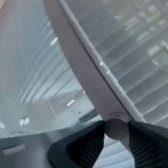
> I need the actual distance from the small round white knob seen at (116,128) to point (68,24), not the on-screen one.
about 15.3 centimetres
> Looking at this photo, is the small round white knob seen at (116,128) farther from the camera than point (66,123)? (Y/N)
N
> I'm trying to figure out if point (91,65) or point (42,27) is closer to the camera. Which?
point (91,65)
> Is it more than 20 centimetres from the camera to point (98,84)? (Y/N)
N
